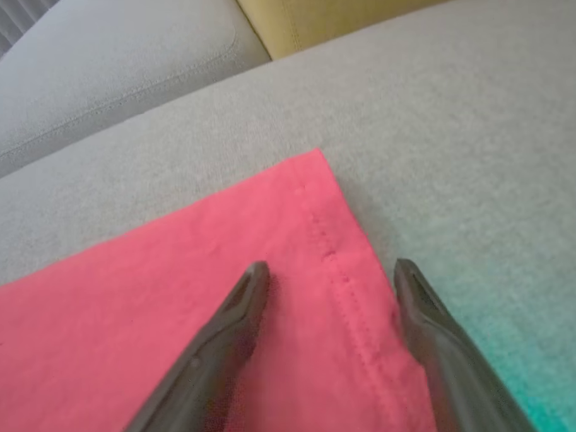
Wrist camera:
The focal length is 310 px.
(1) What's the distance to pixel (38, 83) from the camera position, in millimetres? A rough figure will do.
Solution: 485
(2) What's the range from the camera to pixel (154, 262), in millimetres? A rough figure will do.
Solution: 131
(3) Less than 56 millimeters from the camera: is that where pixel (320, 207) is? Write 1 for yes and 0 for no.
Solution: 0
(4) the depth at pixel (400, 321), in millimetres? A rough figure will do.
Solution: 88
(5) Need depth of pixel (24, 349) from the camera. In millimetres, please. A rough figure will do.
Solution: 121
